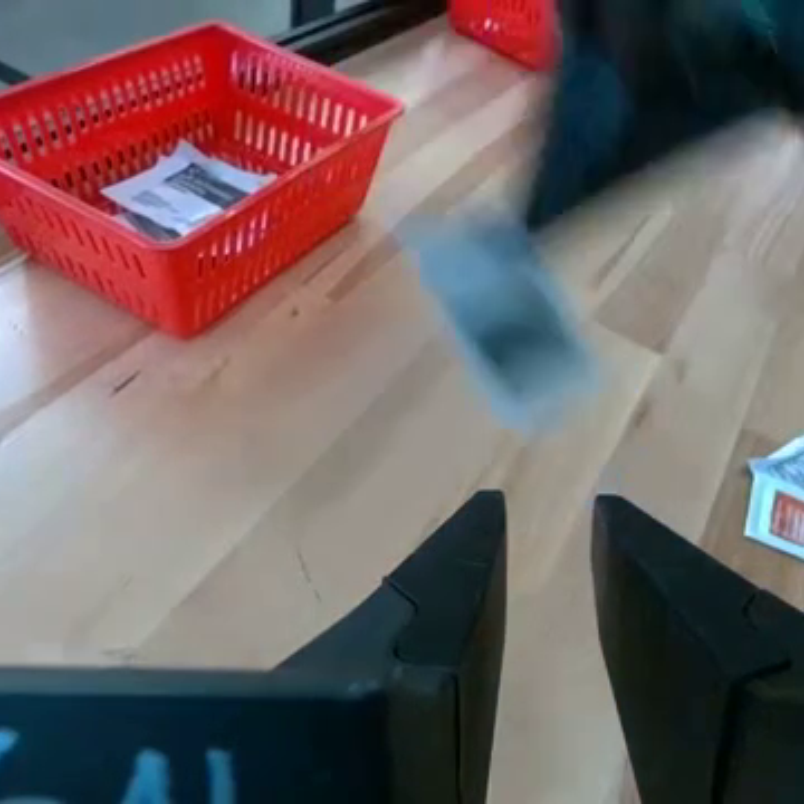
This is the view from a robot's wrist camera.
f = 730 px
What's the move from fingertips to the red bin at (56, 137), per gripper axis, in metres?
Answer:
Left by 0.196 m; up by 0.060 m; forward by 0.225 m.
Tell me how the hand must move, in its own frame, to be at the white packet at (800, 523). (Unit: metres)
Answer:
Right by 0.110 m; down by 0.084 m; forward by 0.157 m.
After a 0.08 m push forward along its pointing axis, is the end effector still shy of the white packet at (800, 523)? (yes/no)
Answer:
Yes.
